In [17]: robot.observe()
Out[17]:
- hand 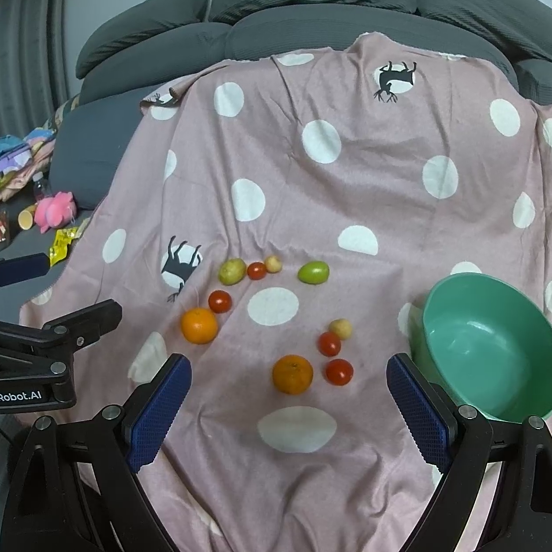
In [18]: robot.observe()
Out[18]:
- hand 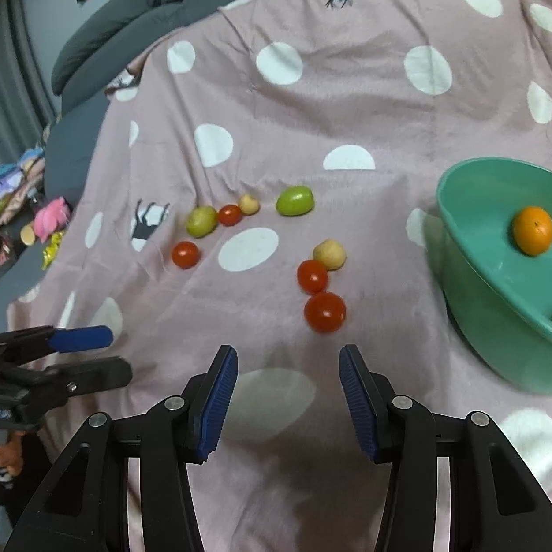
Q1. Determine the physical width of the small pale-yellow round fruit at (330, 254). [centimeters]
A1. 2.6 centimetres

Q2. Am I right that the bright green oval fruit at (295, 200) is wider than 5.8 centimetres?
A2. nope

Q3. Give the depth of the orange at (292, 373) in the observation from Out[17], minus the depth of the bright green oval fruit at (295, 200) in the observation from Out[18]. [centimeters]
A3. -4.2 centimetres

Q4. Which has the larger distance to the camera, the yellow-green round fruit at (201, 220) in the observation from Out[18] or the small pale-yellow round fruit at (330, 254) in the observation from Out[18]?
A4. the yellow-green round fruit

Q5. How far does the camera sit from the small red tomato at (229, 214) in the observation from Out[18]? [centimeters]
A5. 32.1 centimetres

